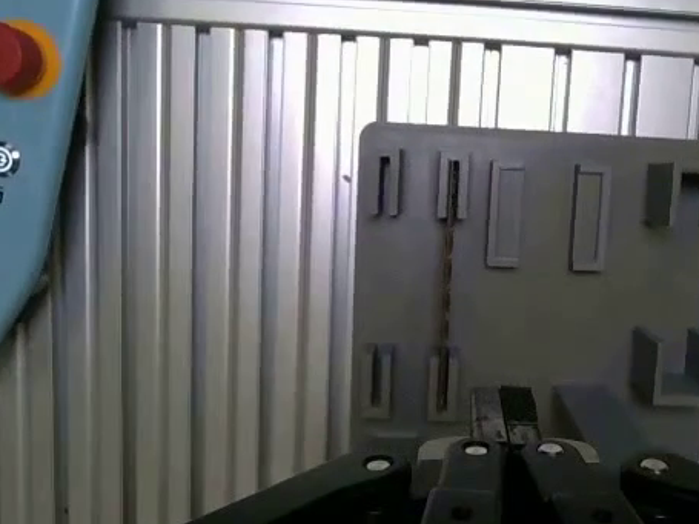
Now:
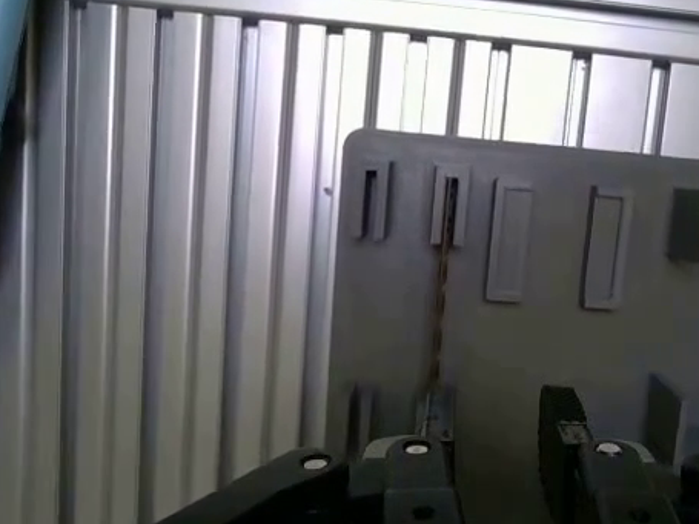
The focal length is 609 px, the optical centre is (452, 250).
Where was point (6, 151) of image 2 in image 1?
[72, 153]
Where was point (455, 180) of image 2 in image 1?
[457, 163]
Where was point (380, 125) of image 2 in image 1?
[390, 118]
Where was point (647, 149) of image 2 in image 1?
[624, 131]
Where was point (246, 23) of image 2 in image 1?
[272, 35]
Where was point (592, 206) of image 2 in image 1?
[576, 182]
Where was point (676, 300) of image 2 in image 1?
[653, 262]
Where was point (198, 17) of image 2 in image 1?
[231, 31]
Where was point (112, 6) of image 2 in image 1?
[157, 25]
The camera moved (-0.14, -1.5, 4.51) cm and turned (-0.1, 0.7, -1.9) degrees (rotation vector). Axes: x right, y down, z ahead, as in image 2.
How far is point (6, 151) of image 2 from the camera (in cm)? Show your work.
Match in image 1: (72, 153)
Lens distortion: small
Corrected for the turn = (72, 153) rotated by (0.1, -0.7, 1.9) degrees = (65, 138)
Parallax in x = 65 − 6 = 59 px
Pixels from centre = 65 − 452 = -387 px
Depth = (focal length × move right − pixels from centre × move ahead) / parallax = (609 × (-0.14) − (-387) × 4.51) / 59 = (-85.26 − (-1745.37)) / 59 = 1660.11 / 59 = 28.1 cm
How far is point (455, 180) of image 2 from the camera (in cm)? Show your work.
Match in image 1: (457, 163)
Lens distortion: small
Corrected for the turn = (457, 163) rotated by (0.1, -0.7, 1.9) degrees = (452, 162)
Parallax in y = 162 − 180 = -18 px
Pixels from centre = 162 − 250 = -88 px
Depth = (focal length × move down − pixels from centre × move ahead) / parallax = (609 × (-1.5) − (-88) × 4.51) / (-18) = (-913.5 − (-396.88)) / (-18) = -516.62 / (-18) = 28.7 cm
